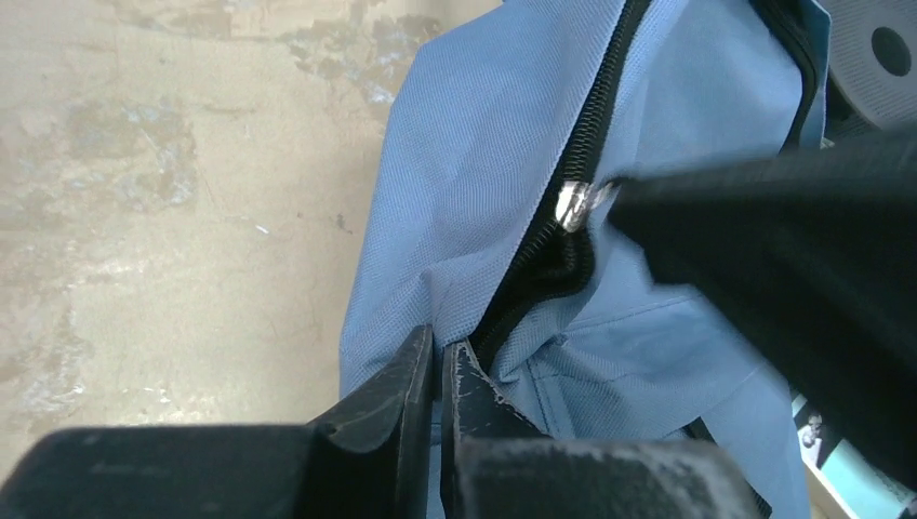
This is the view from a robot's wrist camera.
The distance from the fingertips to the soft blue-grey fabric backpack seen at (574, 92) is 3 inches.
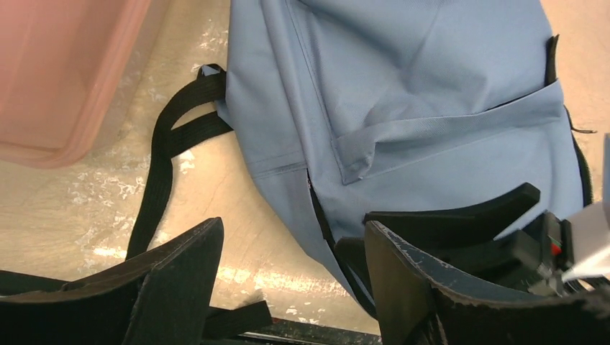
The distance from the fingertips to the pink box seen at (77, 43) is 6 inches.
